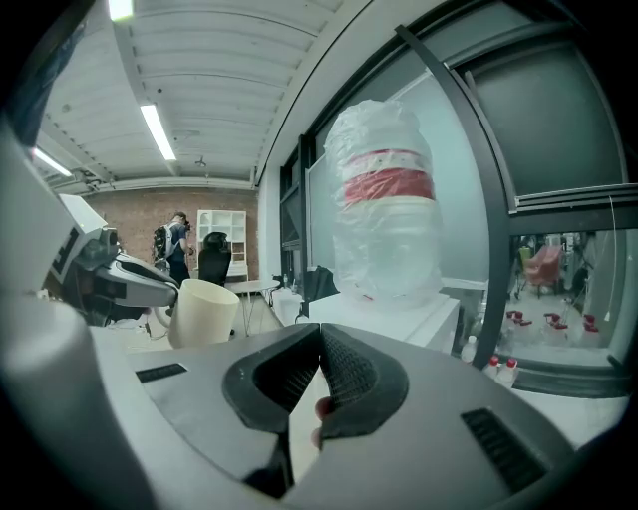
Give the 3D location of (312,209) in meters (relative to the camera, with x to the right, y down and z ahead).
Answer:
(-0.110, -0.478, 1.752)

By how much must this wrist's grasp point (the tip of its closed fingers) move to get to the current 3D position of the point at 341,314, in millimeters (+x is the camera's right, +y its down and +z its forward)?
(48, 81, 192)

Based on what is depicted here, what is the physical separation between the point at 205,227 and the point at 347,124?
3.308 m

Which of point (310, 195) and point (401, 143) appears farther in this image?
point (310, 195)

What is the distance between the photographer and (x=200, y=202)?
2.621 m

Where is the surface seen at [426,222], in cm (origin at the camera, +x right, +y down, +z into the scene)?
(19.5, -5.1, 24.8)

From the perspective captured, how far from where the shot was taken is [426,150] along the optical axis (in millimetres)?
255

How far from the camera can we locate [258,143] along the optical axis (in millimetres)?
2186

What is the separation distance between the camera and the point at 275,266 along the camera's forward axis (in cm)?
250.2

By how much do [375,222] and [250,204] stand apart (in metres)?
3.515

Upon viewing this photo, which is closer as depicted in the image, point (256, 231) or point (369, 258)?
point (369, 258)

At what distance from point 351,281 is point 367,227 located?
0.108 meters

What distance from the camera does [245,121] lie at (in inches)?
63.81

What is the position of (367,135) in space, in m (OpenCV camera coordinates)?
(0.090, -0.226, 0.250)

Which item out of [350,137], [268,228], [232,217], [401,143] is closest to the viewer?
[401,143]

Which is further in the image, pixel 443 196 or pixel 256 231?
pixel 256 231

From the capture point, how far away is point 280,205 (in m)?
2.570

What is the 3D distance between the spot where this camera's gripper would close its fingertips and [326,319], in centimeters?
24.2

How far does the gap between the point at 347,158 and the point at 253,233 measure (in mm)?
3275

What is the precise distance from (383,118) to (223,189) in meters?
3.666

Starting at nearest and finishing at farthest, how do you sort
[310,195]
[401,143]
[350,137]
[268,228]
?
1. [401,143]
2. [350,137]
3. [310,195]
4. [268,228]

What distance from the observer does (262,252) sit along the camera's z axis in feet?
8.776

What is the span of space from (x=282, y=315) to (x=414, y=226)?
1.789 meters

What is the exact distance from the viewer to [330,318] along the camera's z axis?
30.8cm

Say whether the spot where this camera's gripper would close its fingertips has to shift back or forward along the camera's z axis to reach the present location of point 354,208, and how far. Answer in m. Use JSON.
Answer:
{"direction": "forward", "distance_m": 0.182}

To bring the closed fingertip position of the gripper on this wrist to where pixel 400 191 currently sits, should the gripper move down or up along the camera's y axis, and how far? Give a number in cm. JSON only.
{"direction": "up", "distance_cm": 15.8}

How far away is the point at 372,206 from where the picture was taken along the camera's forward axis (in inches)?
10.36
